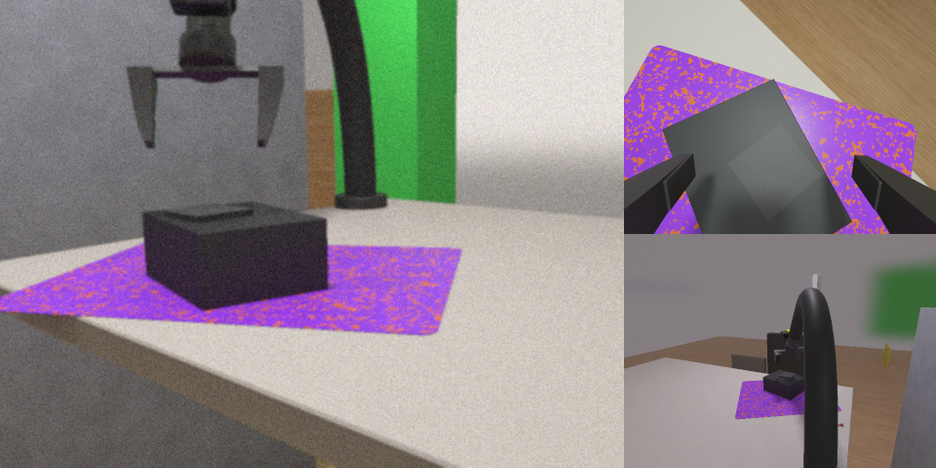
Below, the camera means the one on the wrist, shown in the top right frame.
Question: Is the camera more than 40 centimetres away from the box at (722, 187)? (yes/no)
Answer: No

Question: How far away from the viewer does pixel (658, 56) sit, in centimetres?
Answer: 27.2

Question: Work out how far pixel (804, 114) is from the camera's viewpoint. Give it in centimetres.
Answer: 26.1

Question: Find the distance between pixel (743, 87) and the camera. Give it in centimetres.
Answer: 26.6

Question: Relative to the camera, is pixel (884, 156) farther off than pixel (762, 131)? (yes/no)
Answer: Yes

